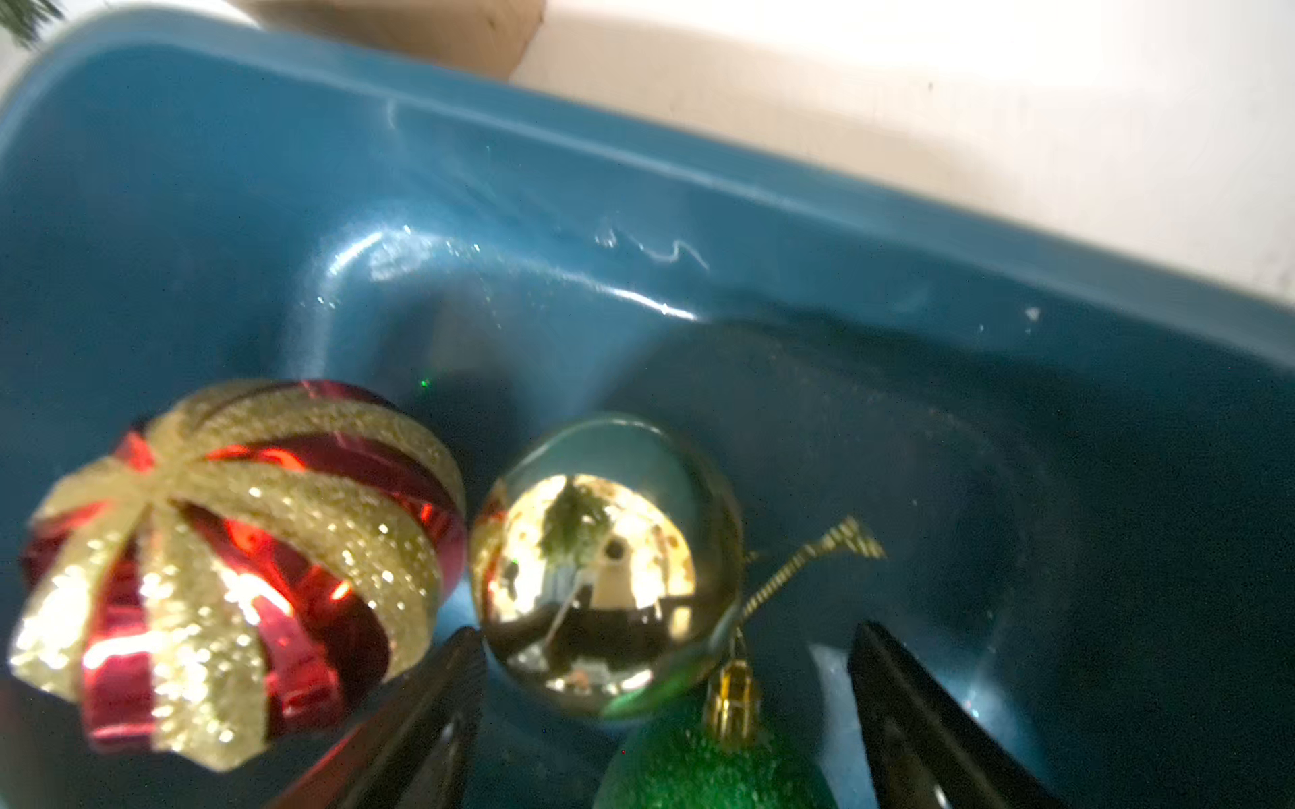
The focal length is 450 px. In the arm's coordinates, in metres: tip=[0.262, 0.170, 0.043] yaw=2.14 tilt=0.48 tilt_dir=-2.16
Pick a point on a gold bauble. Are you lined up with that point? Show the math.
Gold bauble: at (606, 566)
Going straight down, the gripper lands at: (660, 655)
Gap right in the image ≈ -0.007 m
Gap up in the image ≈ 0.023 m
Image right, in the arm's axes = (cos(yaw), sin(yaw)) = (cos(2.14), sin(2.14)) = (-0.539, 0.842)
Image up, in the arm's axes = (-sin(yaw), cos(yaw)) = (-0.842, -0.539)
Move = gap right × image right + gap up × image up = -0.007 × (-0.539, 0.842) + 0.023 × (-0.842, -0.539) = (-0.016, -0.018) m
New position = tip + move = (0.262, 0.170) + (-0.016, -0.018) = (0.246, 0.152) m
Length of the move = √((-0.016)² + (-0.018)²) = 0.024 m
Lined up (within 0.02 m)? 0.024 ≥ 0.02, so no
